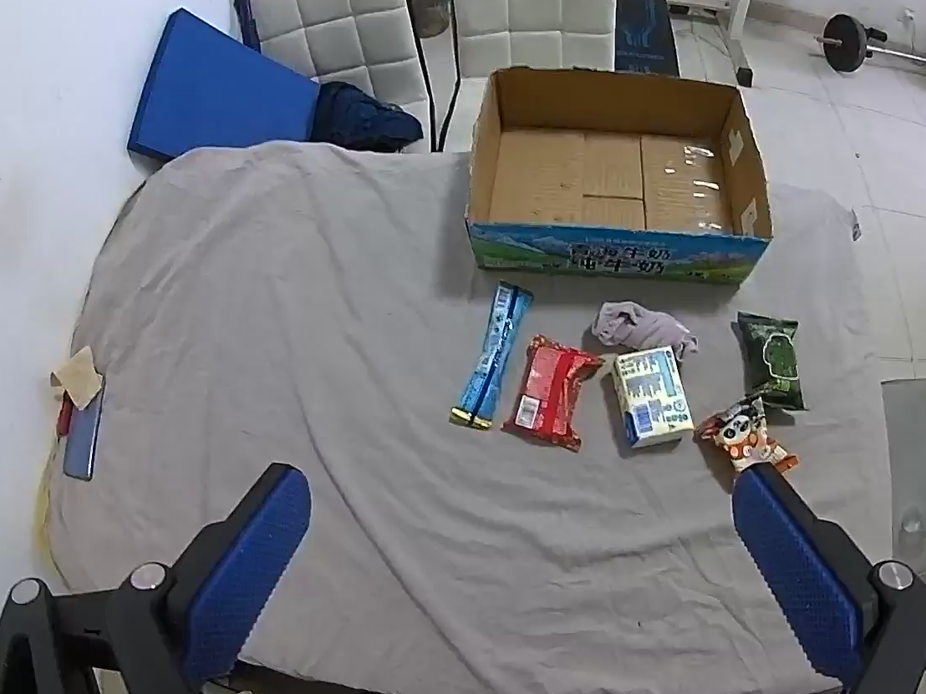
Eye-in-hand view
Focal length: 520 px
Which direction, right or left from the camera's perspective, does the dark green packet at (770,360) travel if someone pushes it directly away from the blue stick pack at (491,352)?
1) right 2) left
1

If a tool must reach the orange panda packet at (745,436) from the side not facing the red packet at (547,391), is that right or left, from the camera's view?
1) right 2) left
1

If you traced a finger across the picture starting from its right side, would it hit the dark green packet at (770,360) after the red packet at (547,391)?
1) no 2) yes
1

If you counted objects on each side of the photo's vertical midline, which side's count, right or left, would leave out the crumpled grey cloth at (641,321)?
1) right 2) left
2

